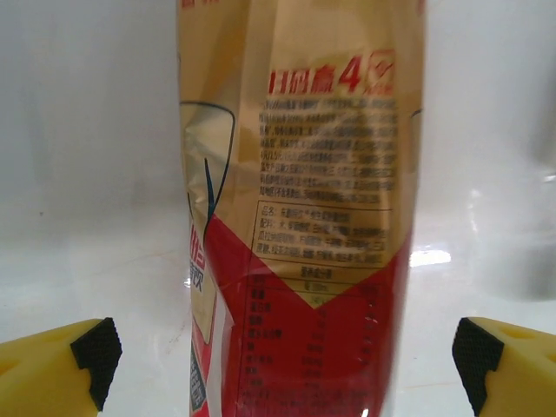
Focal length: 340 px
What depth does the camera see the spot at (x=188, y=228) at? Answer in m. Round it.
around 0.14 meters

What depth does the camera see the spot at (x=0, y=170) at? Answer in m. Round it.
around 0.12 meters

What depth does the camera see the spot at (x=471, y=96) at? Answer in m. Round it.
around 0.14 meters

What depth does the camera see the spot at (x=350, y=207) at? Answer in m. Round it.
around 0.08 meters

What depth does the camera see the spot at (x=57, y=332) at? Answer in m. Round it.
around 0.08 meters

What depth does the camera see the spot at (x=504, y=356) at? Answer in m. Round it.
around 0.07 meters

